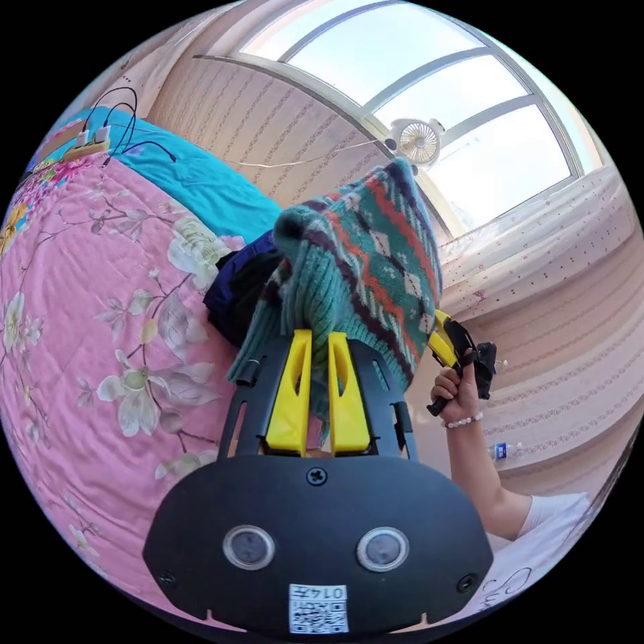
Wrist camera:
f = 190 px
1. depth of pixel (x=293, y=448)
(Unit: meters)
Maybe 0.061 m.
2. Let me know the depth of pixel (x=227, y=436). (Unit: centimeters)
Around 6.1 cm.
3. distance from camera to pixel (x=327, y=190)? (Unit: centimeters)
Close to 100.9 cm.
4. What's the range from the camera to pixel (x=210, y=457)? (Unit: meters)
Estimated at 0.230 m.
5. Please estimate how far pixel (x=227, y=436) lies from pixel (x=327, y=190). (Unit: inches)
approx 52.1 in
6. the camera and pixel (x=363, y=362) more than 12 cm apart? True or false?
false
